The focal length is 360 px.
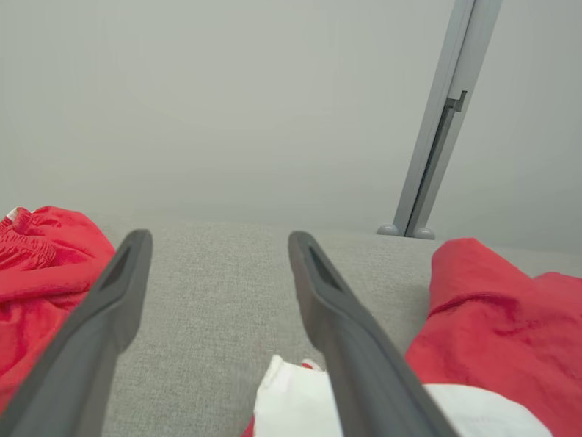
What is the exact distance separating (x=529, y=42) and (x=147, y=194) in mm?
717

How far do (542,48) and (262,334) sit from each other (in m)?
0.655

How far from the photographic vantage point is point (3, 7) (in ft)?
1.785

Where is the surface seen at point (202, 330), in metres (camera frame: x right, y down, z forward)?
(-0.065, 0.084, 0.258)

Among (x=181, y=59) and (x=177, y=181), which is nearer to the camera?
(x=181, y=59)

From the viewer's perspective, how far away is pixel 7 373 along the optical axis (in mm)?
177

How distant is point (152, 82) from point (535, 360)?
64.2 cm

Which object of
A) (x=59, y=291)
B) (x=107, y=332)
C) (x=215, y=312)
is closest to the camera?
(x=107, y=332)

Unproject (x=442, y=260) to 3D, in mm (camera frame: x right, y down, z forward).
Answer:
(114, 32, 295)

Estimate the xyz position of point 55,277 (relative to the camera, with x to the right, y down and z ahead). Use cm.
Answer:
(-16.9, 4.3, 23.4)

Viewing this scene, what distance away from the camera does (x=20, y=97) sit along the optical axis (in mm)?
613

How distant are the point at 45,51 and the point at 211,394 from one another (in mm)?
678

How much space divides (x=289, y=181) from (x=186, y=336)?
49.2 cm

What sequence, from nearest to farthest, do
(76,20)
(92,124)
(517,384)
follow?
(517,384) → (76,20) → (92,124)

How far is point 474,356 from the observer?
226 mm

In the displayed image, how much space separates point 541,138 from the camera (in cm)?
69.0

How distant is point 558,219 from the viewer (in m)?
0.763

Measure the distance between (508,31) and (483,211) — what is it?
316mm

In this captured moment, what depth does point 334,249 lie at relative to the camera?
15.83 inches

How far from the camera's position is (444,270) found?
28.6cm

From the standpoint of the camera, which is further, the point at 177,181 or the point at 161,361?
the point at 177,181

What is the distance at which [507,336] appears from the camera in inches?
9.46

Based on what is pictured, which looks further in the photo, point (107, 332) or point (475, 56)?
point (475, 56)
